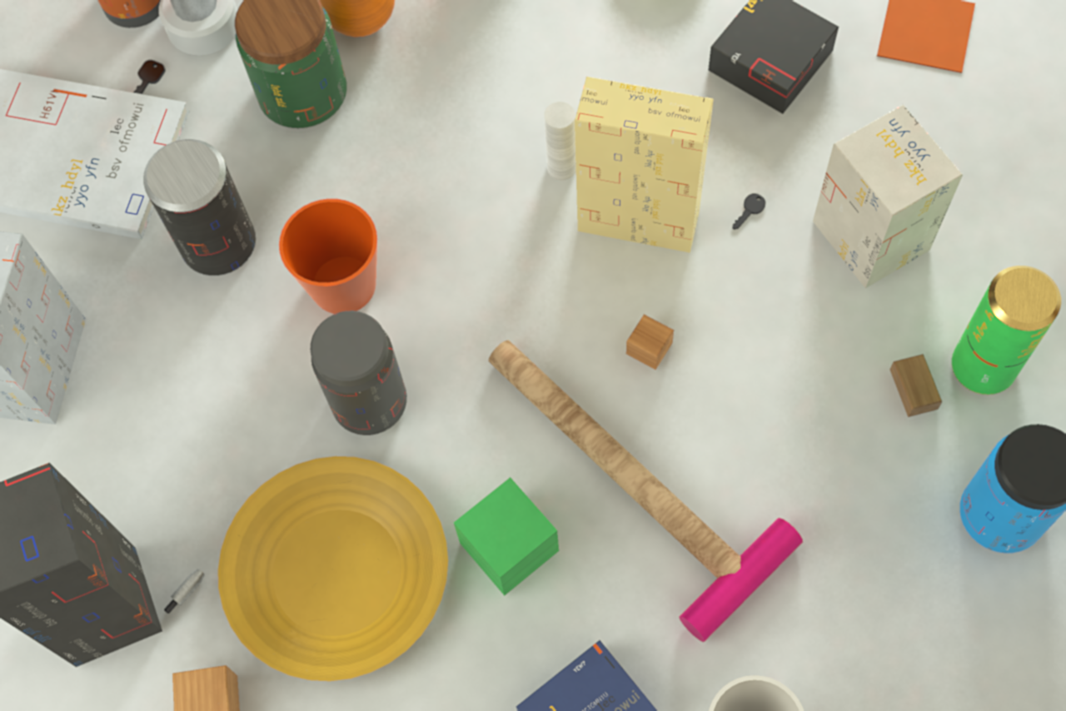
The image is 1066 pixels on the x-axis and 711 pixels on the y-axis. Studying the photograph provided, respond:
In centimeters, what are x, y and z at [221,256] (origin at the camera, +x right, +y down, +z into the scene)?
(-26.0, -8.3, 125.2)

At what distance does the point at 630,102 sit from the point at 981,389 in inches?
14.41

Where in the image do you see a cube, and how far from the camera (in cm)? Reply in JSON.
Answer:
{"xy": [507, 536], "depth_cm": 112.6}

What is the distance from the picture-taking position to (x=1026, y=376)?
4.000 feet

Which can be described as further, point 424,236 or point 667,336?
point 424,236

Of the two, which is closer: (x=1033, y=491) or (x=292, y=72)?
(x=1033, y=491)

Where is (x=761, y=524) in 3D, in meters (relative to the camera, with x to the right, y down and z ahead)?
(0.179, 0.133, 1.179)

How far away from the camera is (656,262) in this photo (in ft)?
4.179

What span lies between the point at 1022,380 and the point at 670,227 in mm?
311

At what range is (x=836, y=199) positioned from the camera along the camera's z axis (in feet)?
3.989

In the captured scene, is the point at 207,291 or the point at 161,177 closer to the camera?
the point at 161,177

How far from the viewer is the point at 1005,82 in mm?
1330

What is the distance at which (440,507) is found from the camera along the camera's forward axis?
1195mm

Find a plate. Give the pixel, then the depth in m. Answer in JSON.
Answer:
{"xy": [332, 569], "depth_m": 1.175}

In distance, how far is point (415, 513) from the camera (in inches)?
46.31

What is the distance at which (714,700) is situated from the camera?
40.07 inches

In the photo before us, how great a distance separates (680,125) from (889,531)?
1.167 feet

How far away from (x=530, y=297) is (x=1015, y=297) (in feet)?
1.288

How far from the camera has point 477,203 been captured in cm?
130.4
